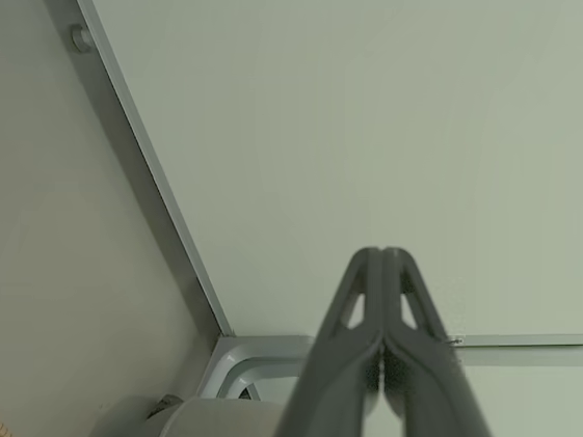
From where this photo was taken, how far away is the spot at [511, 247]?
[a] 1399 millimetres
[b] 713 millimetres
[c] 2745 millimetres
b
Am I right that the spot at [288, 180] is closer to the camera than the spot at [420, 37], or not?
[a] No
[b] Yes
a
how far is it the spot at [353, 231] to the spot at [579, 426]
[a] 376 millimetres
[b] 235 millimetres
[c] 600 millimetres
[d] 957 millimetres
c
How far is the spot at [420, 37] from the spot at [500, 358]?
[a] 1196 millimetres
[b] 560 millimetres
b
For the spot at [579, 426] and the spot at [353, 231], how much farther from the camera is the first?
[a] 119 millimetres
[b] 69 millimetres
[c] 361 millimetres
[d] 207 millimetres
a
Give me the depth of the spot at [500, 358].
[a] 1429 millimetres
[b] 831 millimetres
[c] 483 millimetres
b
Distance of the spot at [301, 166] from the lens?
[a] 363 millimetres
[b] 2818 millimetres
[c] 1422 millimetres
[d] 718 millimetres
d
